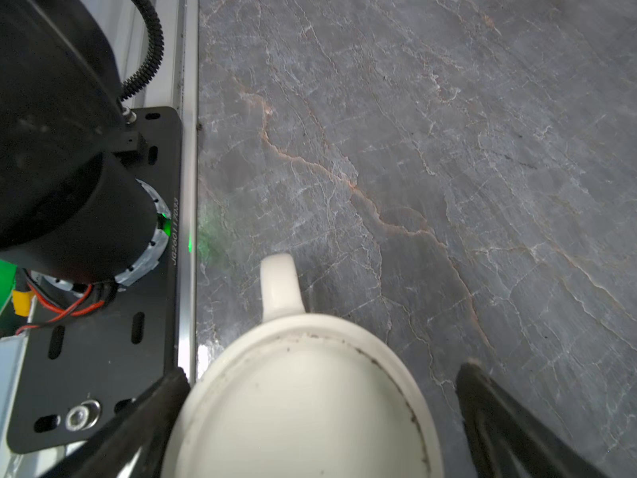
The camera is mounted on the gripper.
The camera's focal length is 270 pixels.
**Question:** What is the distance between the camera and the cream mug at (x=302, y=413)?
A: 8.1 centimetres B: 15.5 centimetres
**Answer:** A

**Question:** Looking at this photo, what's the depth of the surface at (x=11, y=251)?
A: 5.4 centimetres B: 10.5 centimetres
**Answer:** B

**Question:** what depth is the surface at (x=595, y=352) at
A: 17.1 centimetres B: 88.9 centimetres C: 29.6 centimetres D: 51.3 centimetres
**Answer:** A

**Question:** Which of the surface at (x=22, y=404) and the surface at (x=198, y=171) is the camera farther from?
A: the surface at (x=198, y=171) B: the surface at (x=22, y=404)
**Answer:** A

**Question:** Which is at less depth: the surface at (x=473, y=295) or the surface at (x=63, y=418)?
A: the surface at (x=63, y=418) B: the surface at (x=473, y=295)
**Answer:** A

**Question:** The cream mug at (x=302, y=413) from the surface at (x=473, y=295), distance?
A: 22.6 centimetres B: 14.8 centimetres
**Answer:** B

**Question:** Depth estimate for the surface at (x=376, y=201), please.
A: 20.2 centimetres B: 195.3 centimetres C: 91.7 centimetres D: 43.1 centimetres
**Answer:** A

